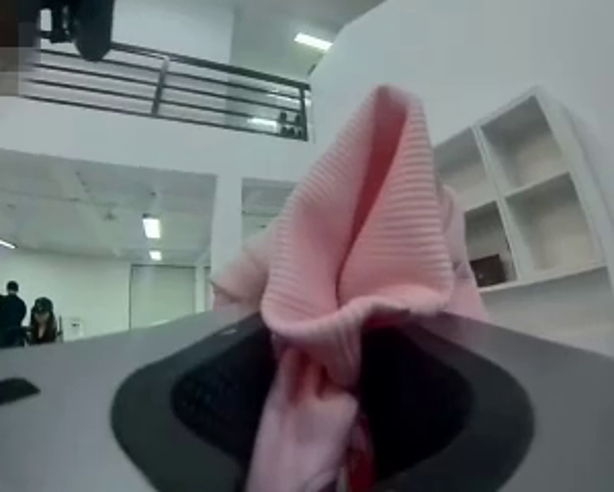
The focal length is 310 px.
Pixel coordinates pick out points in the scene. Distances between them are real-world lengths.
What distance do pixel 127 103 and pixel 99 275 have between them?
16.715 ft

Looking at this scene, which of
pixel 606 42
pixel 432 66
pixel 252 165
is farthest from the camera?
pixel 252 165

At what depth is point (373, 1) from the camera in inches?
164.69

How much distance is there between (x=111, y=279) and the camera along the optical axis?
6498 mm

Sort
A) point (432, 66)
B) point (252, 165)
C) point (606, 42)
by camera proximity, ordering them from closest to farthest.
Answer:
point (606, 42) → point (432, 66) → point (252, 165)

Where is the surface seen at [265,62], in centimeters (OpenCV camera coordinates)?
(-79.7, -313.3, 470.4)

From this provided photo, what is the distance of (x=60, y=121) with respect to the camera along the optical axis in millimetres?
2219

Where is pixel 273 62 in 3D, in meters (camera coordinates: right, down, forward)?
(-0.655, -3.162, 4.745)

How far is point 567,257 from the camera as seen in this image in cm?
102.1

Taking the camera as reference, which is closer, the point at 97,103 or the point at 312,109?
the point at 97,103

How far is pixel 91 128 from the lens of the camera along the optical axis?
2.332 m

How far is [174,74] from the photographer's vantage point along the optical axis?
283.8cm

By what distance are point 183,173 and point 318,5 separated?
3.631m

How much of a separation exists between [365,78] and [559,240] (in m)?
1.921

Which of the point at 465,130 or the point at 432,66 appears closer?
the point at 465,130

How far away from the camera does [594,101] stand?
2.734 ft

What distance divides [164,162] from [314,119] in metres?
1.640

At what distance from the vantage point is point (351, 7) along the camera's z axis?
4116 millimetres

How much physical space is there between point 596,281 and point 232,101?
342.5 centimetres

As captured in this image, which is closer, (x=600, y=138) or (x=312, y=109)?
(x=600, y=138)

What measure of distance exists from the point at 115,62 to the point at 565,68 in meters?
3.712

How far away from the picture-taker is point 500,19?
1.113m

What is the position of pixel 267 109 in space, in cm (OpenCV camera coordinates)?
(-48.2, -152.4, 326.8)
